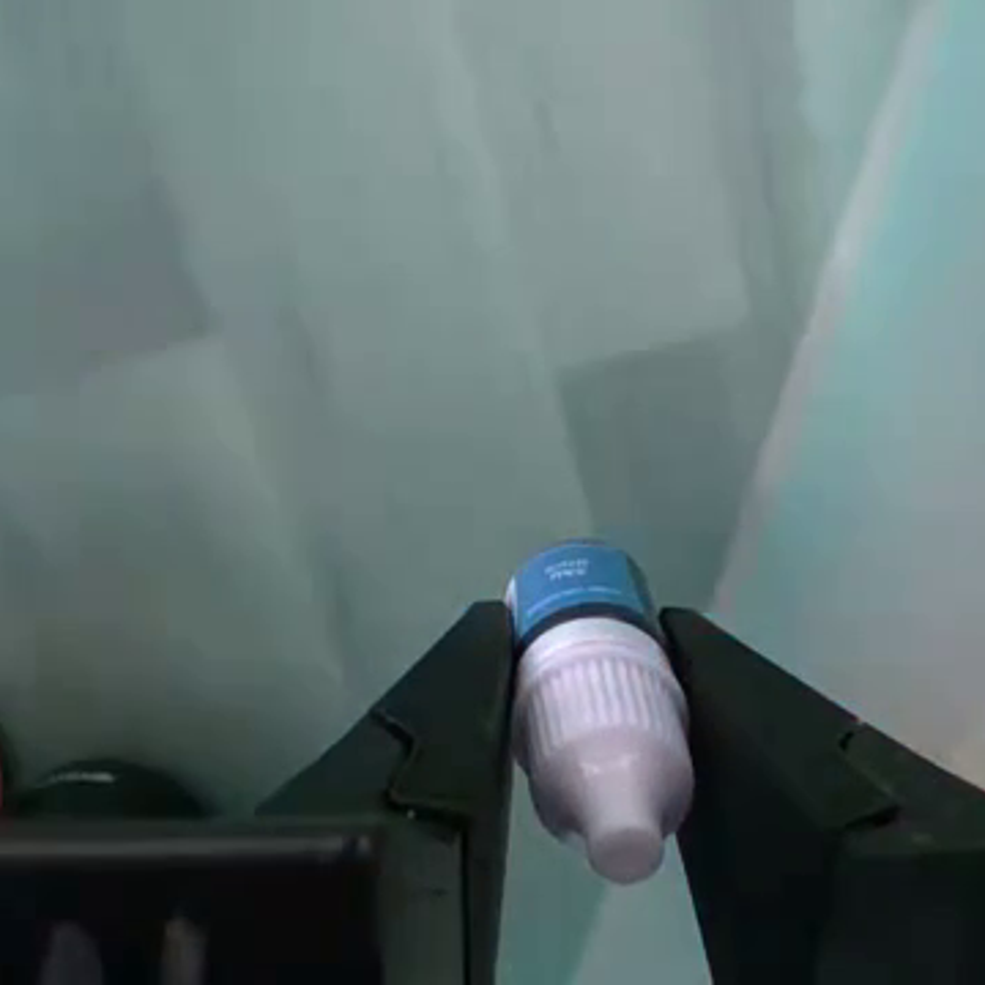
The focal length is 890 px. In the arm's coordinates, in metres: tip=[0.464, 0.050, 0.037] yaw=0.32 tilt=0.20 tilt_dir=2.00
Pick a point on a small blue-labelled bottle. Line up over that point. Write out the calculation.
Small blue-labelled bottle: pixel (592, 696)
Where the gripper would land: (605, 656)
Error right in the image: about -0.003 m
Error up in the image: about 0.005 m (measured parallel to the ground, though from here the point appears below the landing spot)
Image right, in the arm's axes = (cos(yaw), sin(yaw)) = (cos(0.32), sin(0.32)) = (0.949, 0.315)
Image up, in the arm's axes = (-sin(yaw), cos(yaw)) = (-0.315, 0.949)
Move = error right * image right + error up * image up = -0.003 * (0.949, 0.315) + 0.005 * (-0.315, 0.949) = (-0.004, 0.004) m
Target = tip + move = (0.464, 0.050) + (-0.004, 0.004) = (0.460, 0.054) m
Distance to move = sqrt((-0.004)^2 + 0.004^2) = 0.006 m
Lined up to begin with (within 0.02 m)? 0.006 < 0.02, so yes
